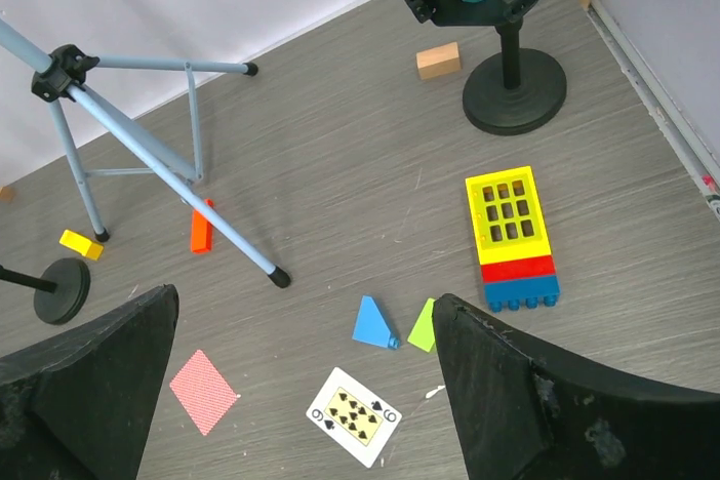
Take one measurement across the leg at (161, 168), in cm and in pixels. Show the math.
Actual span: about 30.8 cm
Edges: (71, 86), (287, 284)
Span in pixels = sqrt((287 - 71)^2 + (284 - 86)^2) = 293 px
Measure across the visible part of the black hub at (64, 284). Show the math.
Actual span: about 10.5 cm
Edges: (50, 323), (74, 259)
Span in pixels = sqrt((74 - 50)^2 + (323 - 259)^2) = 68 px
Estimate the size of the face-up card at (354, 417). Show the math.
Actual span: about 8.7 cm
Edges: (319, 392), (386, 441)
Span in pixels = sqrt((386 - 319)^2 + (441 - 392)^2) = 83 px
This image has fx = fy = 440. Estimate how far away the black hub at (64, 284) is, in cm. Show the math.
Depth = focal length * actual span / span in pixels = 440 * 10.5 / 68 = 67.9 cm
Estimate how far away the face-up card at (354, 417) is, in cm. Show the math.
Depth = focal length * actual span / span in pixels = 440 * 8.7 / 83 = 46.1 cm
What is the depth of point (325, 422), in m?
0.477
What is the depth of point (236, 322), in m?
0.564
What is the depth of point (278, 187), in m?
0.607
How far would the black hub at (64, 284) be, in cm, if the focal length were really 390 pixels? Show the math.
Depth = focal length * actual span / span in pixels = 390 * 10.5 / 68 = 60.2 cm
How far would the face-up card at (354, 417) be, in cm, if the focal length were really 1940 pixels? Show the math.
Depth = focal length * actual span / span in pixels = 1940 * 8.7 / 83 = 203.3 cm
